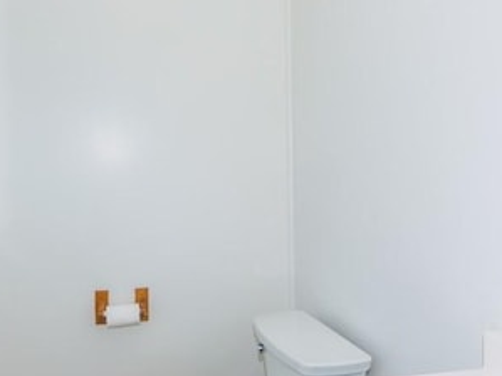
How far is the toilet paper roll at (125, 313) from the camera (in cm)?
181.7
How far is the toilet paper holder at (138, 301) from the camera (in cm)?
186.5
